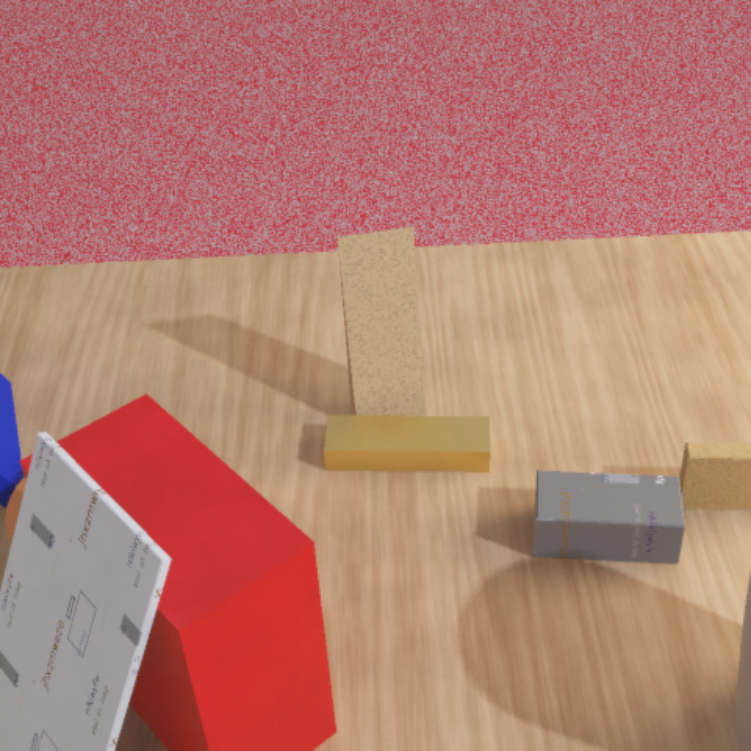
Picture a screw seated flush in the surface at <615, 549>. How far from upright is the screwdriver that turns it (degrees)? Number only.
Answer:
90
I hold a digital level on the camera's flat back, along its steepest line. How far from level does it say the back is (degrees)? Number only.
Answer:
50
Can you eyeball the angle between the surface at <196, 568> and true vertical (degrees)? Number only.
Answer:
90
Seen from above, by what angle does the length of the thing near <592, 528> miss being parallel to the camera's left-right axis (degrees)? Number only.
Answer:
7
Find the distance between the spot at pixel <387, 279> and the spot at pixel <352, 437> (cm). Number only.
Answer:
9.2
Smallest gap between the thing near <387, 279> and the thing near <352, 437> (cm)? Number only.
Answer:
0.4
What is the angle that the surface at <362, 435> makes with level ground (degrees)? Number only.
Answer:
0
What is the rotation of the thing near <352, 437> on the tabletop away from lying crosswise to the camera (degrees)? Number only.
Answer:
4
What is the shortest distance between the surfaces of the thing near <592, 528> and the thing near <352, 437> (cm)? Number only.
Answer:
3.7
